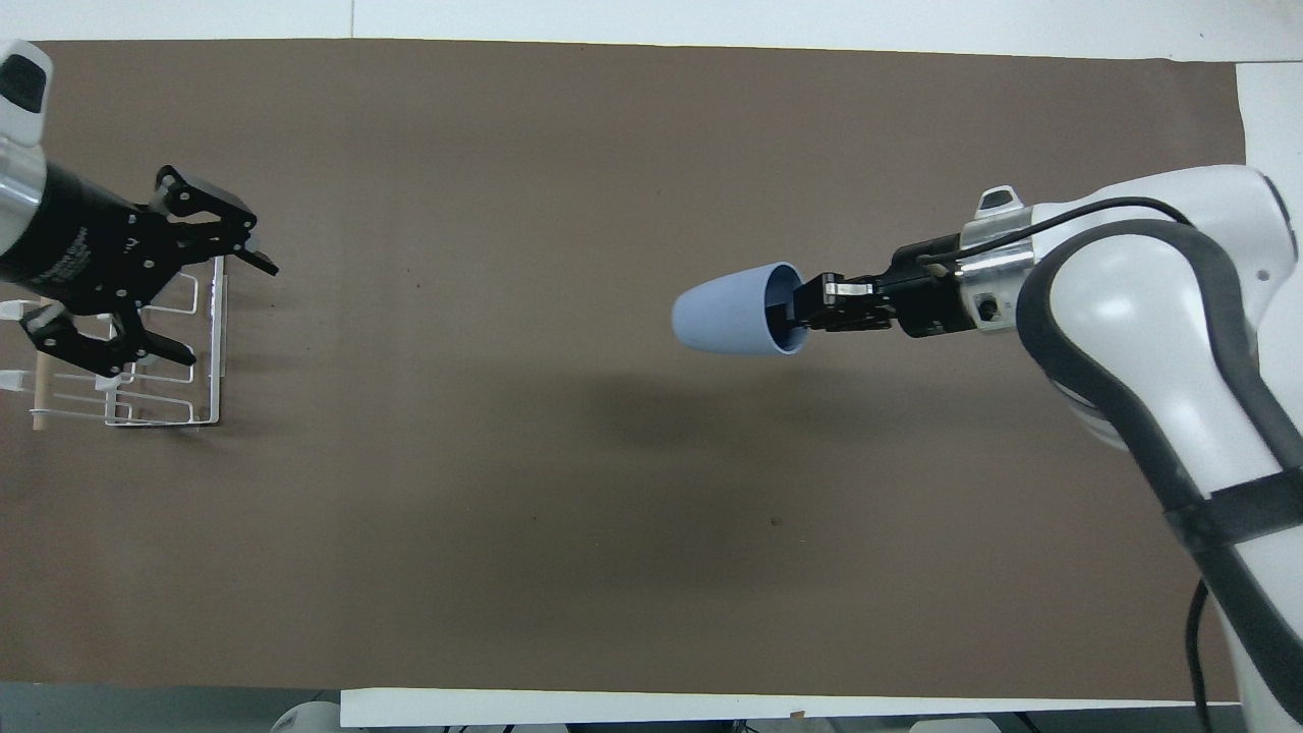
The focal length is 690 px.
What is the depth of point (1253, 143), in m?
0.88
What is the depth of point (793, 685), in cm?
81.7
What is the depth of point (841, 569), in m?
0.84
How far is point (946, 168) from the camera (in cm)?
87.9
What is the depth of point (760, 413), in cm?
84.6
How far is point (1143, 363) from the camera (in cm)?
33.1
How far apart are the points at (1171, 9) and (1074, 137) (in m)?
0.22
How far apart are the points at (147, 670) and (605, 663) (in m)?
0.53
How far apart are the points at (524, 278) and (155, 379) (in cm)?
45.9
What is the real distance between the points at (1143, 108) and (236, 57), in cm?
115.7
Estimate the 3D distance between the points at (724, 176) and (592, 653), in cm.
60.4
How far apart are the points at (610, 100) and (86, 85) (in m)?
0.67
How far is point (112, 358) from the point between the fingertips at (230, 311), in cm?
8.3
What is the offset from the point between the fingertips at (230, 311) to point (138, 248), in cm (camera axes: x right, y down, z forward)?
-0.2, -3.2, -9.2
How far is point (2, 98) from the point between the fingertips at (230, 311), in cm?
19.9
